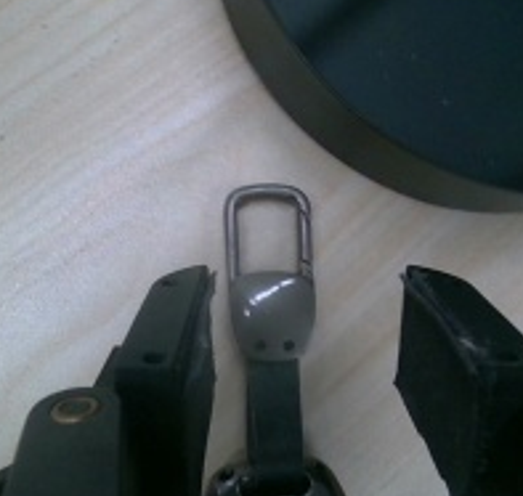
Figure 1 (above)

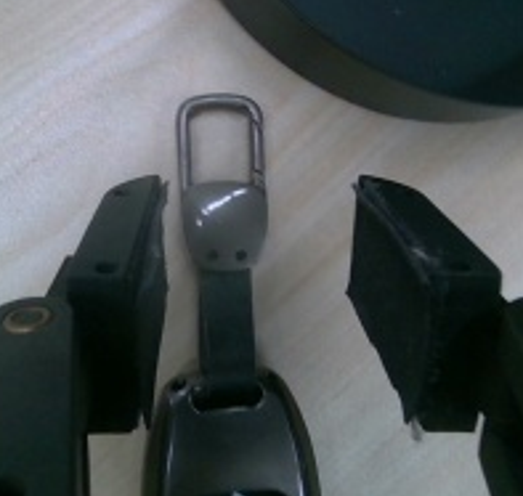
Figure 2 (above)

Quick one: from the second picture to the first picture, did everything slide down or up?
down
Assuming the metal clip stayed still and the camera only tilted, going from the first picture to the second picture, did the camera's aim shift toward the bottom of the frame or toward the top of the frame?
toward the bottom of the frame
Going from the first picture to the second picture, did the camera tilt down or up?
down
